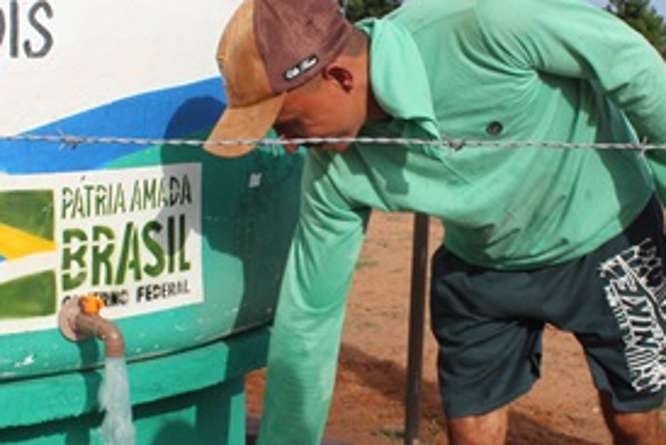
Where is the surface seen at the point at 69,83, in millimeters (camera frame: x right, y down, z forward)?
(-524, -275, 2605)

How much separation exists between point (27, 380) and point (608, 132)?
134 centimetres

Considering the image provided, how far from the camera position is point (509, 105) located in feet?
8.52

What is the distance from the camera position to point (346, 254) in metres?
2.60

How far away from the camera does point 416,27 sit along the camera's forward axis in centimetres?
265

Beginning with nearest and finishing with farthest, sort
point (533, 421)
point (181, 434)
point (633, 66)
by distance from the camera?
1. point (633, 66)
2. point (181, 434)
3. point (533, 421)

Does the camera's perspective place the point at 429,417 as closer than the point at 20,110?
No

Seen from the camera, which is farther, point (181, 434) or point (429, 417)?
point (429, 417)

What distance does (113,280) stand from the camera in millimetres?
2717

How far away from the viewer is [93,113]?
8.71 feet

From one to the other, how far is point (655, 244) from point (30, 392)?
4.62ft

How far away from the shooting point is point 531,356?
10.0ft

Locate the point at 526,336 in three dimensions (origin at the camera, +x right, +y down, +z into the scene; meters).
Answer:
(0.44, 0.26, 3.00)

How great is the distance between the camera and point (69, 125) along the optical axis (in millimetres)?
2614

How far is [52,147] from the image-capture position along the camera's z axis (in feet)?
8.46

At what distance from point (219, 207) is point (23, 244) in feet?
1.64

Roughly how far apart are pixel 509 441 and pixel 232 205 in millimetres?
2307

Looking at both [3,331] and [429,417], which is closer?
[3,331]

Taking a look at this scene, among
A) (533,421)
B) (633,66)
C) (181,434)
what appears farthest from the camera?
(533,421)

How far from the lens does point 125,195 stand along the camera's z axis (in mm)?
2703

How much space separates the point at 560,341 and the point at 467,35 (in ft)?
13.8

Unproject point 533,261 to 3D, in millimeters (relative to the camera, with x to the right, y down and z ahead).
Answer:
(436, 85, 2842)

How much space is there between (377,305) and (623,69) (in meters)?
5.00
